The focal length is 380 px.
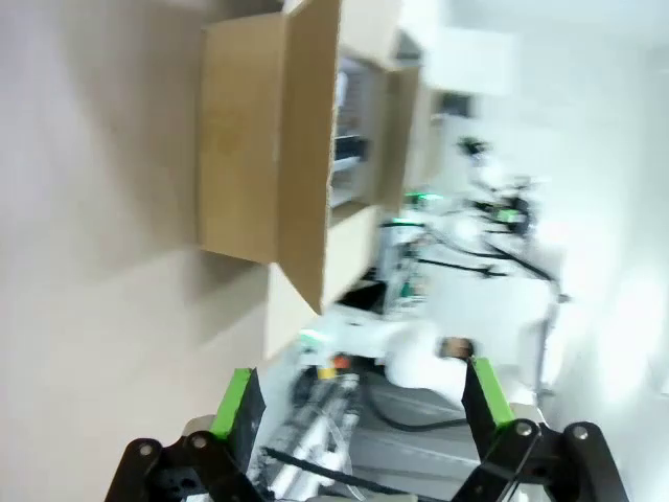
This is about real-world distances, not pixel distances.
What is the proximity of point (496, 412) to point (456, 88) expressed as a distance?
87.66 inches

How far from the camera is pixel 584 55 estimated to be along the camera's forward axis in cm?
231.4

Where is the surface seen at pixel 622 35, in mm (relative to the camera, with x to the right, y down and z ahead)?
(2362, -1817, 2051)

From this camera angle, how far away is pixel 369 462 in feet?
8.79

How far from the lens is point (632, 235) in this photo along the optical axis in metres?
2.42

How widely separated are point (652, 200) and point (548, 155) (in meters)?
0.98

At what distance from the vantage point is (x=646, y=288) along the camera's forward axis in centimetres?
206.7

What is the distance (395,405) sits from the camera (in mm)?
3126

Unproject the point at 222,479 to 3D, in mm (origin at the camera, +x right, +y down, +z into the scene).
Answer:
(-28, 56, 81)

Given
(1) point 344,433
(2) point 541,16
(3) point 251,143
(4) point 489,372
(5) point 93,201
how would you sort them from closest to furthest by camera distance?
1. (4) point 489,372
2. (5) point 93,201
3. (3) point 251,143
4. (1) point 344,433
5. (2) point 541,16

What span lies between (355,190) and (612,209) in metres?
3.04

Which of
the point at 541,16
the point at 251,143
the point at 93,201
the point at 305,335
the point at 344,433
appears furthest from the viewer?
the point at 541,16

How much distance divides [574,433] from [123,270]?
0.36 meters

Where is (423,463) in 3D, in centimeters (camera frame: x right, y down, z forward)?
(71.0, 164.2, 264.8)

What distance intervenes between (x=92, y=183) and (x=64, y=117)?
0.06 metres

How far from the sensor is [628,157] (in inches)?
94.84

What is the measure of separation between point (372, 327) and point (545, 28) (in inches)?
117.02

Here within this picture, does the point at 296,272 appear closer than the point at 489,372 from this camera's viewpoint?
No

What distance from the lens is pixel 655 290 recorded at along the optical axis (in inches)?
75.40

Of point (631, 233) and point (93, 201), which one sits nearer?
point (93, 201)

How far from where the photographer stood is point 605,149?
8.189 ft

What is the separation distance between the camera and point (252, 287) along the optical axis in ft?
1.79

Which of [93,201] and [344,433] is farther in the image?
[344,433]
